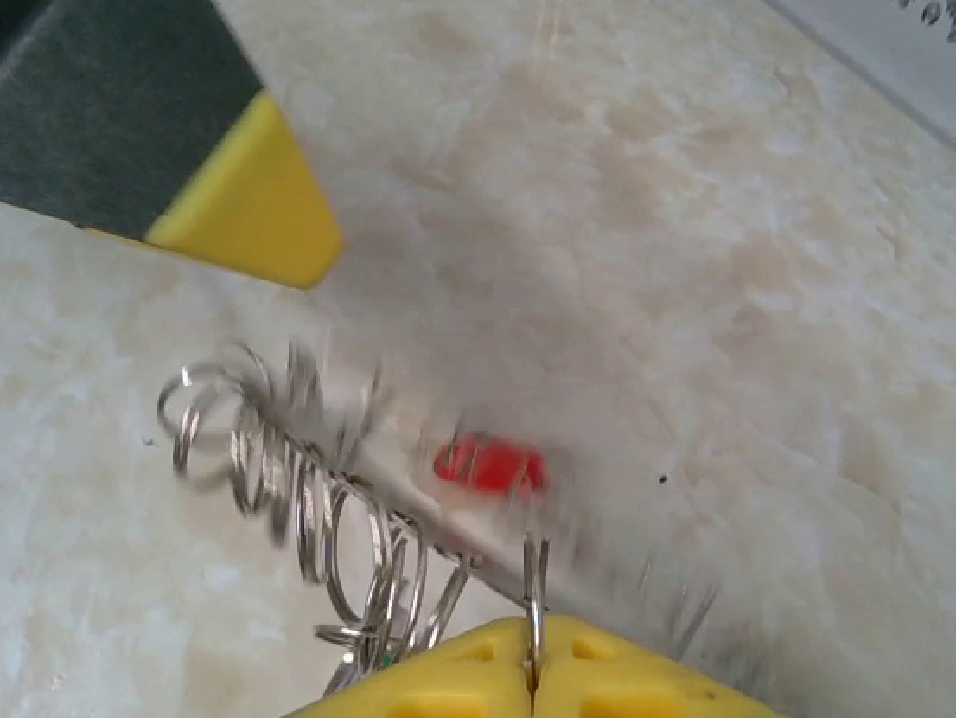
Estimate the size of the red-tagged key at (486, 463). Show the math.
True span ≈ 4.9 cm
Endpoints: (437, 453), (547, 477)
Span in pixels = √((547 - 437)² + (477 - 453)²) = 113 px
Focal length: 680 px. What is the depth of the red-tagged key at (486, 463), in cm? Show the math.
Depth = focal length · true span / span in pixels = 680 · 4.9 / 113 = 29.5 cm
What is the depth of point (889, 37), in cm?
51.2
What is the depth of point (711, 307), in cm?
36.5
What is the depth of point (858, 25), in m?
0.53
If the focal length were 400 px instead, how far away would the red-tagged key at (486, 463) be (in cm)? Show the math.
Depth = focal length · true span / span in pixels = 400 · 4.9 / 113 = 17.3 cm
